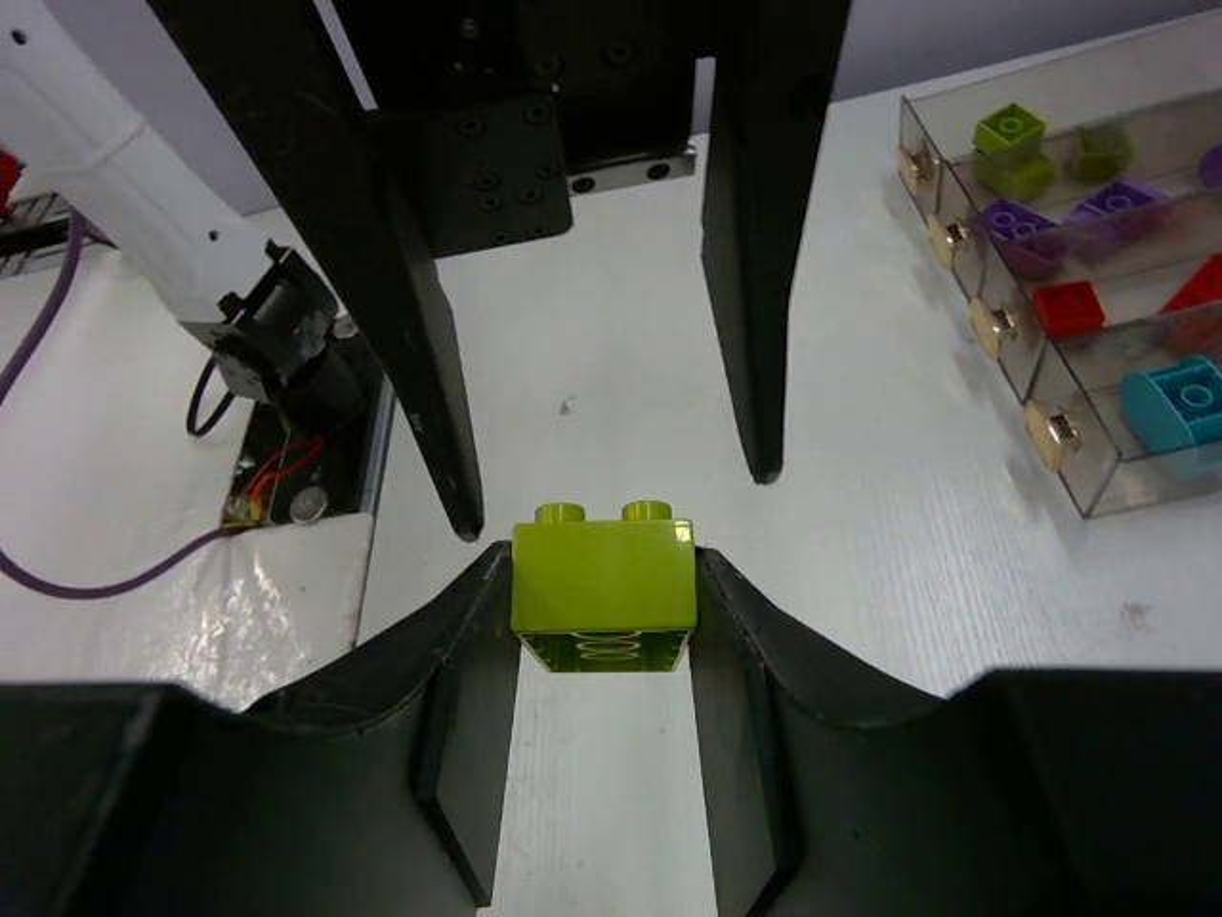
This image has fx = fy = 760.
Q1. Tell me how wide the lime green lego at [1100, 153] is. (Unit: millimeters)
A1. Around 40 millimeters across.

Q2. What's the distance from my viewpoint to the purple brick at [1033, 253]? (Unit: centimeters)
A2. I'd say 45.6 centimeters.

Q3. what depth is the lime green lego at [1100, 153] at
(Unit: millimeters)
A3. Maybe 502 millimeters.

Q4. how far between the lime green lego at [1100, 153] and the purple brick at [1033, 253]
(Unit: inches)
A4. Straight line: 4.6 inches.

